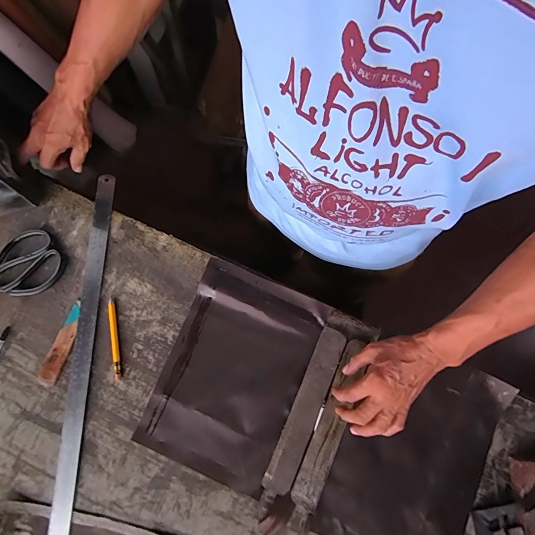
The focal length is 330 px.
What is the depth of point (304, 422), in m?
0.48
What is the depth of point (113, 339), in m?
0.49
